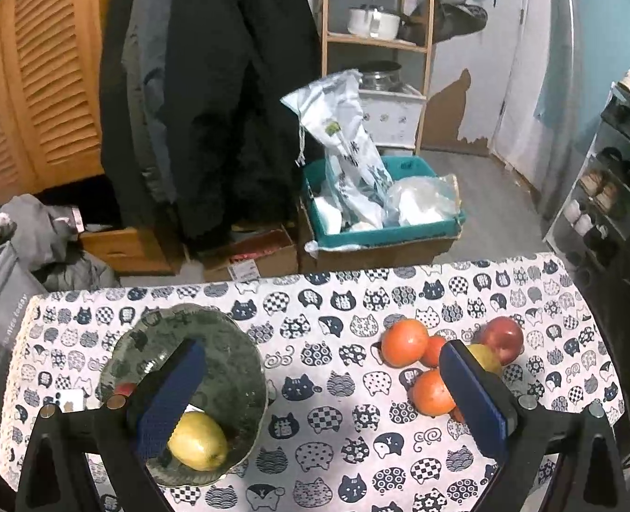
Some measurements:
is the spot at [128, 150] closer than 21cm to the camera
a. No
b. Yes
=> a
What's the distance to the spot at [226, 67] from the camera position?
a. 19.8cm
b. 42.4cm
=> b
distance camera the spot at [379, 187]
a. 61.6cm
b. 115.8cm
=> a
